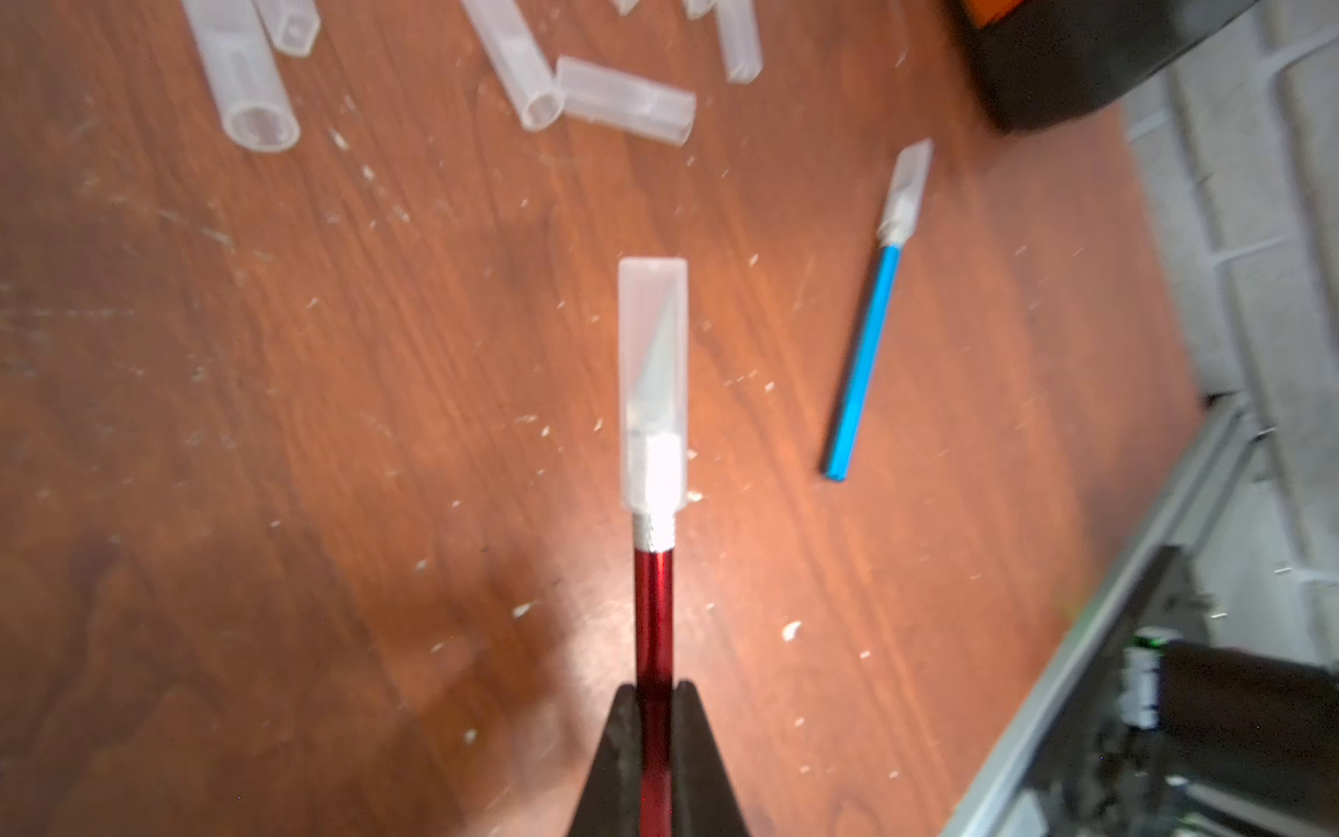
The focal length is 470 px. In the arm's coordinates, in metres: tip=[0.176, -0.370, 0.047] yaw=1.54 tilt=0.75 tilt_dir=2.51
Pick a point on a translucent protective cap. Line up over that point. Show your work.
Translucent protective cap: at (248, 91)
Going straight down, the gripper lands at: (597, 649)
Offset right in the picture ≈ -0.082 m
Offset up in the picture ≈ 0.120 m
Picture right, in the arm's axes = (cos(yaw), sin(yaw)) = (cos(1.54), sin(1.54)) = (0.031, 1.000)
Picture up, in the arm's axes = (-sin(yaw), cos(yaw)) = (-1.000, 0.031)
Move = offset right × picture right + offset up × picture up = -0.082 × (0.031, 1.000) + 0.120 × (-1.000, 0.031) = (-0.123, -0.078) m
Target = tip + move = (0.176, -0.370) + (-0.123, -0.078) = (0.053, -0.448) m
Length of the move = √((-0.123)² + (-0.078)²) = 0.146 m
Lined up to begin with (within 0.02 m)? 0.146 ≥ 0.02, so no
